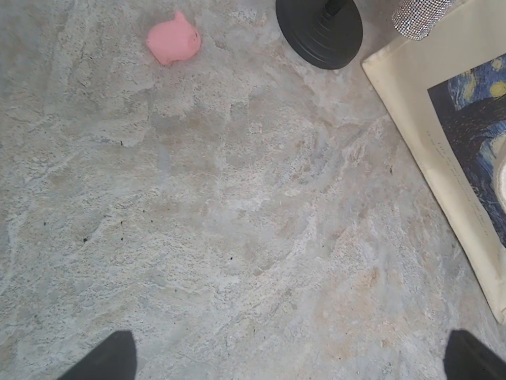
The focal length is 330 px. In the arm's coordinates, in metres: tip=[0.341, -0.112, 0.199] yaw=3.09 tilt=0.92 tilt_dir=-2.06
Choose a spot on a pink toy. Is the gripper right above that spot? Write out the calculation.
Pink toy: at (174, 43)
Where the gripper would land: (174, 301)
Error right in the picture ≈ -0.026 m
Error up in the picture ≈ 0.188 m
Picture right, in the arm's axes = (cos(yaw), sin(yaw)) = (cos(3.09), sin(3.09)) = (-0.999, 0.052)
Picture up, in the arm's axes = (-sin(yaw), cos(yaw)) = (-0.052, -0.999)
Move = error right * picture right + error up * picture up = -0.026 * (-0.999, 0.052) + 0.188 * (-0.052, -0.999) = (0.016, -0.189) m
Goal = tip + move = (0.341, -0.112) + (0.016, -0.189) = (0.357, -0.301) m
Distance to move = sqrt(0.016^2 + (-0.189)^2) = 0.190 m
Lined up (within 0.02 m)? 0.190 >= 0.02, so no
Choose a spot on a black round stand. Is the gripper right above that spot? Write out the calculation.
Black round stand: at (324, 38)
Where the gripper would land: (174, 301)
Error right in the picture ≈ 0.128 m
Error up in the picture ≈ 0.249 m
Picture right, in the arm's axes = (cos(yaw), sin(yaw)) = (cos(3.09), sin(3.09)) = (-0.999, 0.052)
Picture up, in the arm's axes = (-sin(yaw), cos(yaw)) = (-0.052, -0.999)
Move = error right * picture right + error up * picture up = 0.128 * (-0.999, 0.052) + 0.249 * (-0.052, -0.999) = (-0.141, -0.242) m
Goal = tip + move = (0.341, -0.112) + (-0.141, -0.242) = (0.200, -0.354) m
Distance to move = sqrt((-0.141)^2 + (-0.242)^2) = 0.280 m
Lined up (within 0.02 m)? 0.280 >= 0.02, so no
